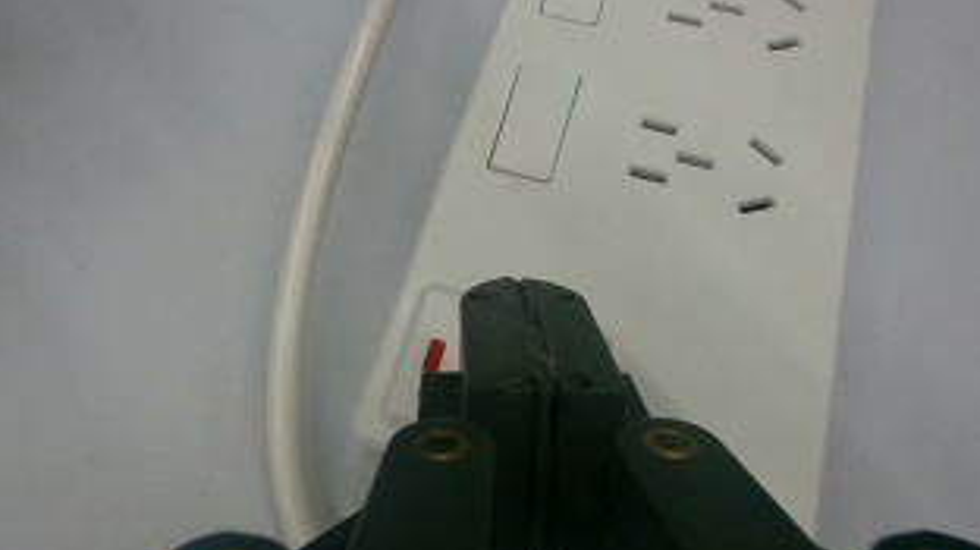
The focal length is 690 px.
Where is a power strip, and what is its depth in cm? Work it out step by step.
Position in the image: (645, 183)
Edges: (454, 147), (846, 223)
Apparent size = sqrt((846 - 454)^2 + (223 - 147)^2) = 399 px
True size: about 8.3 cm
Distance = focal length * true size / apparent size = 690 * 8.3 / 399 = 14.4 cm
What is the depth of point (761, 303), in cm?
13.4
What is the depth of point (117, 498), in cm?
14.6
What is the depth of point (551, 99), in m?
0.151
